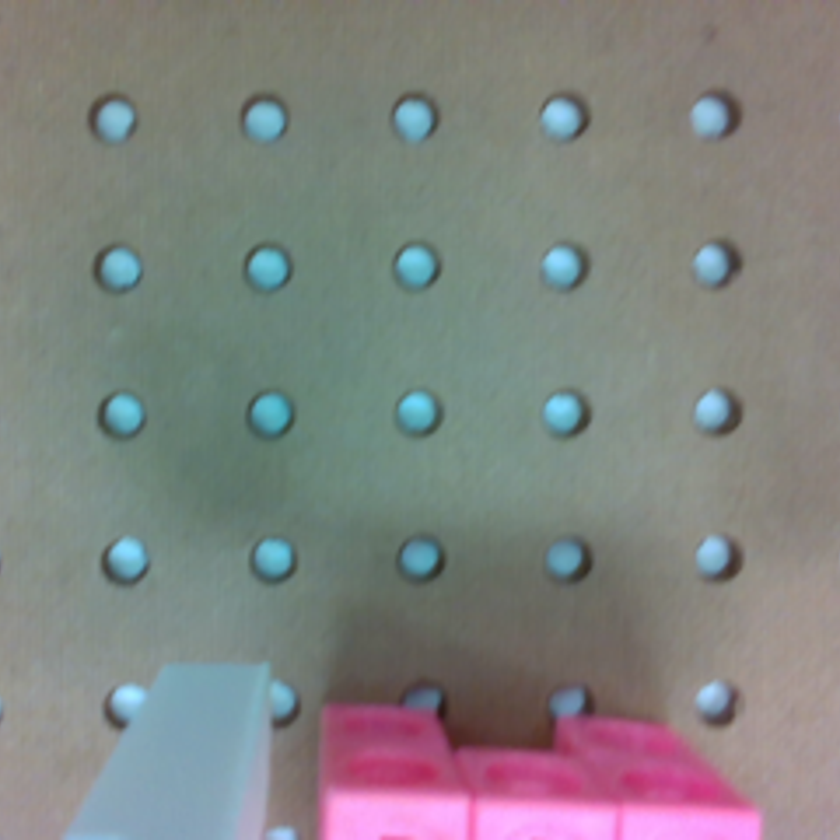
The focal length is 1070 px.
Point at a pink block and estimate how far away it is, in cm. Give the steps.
Position in the image: (533, 796)
Edge pixels: (474, 794), (603, 794)
Size in the image = 603 - 474 = 129 px
Physical size ≈ 1.7 cm
Depth = focal length * physical size / size in the image = 1070 * 1.7 / 129 = 14.1 cm
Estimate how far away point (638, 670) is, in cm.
17.2
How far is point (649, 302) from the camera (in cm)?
17.0
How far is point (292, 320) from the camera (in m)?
0.169
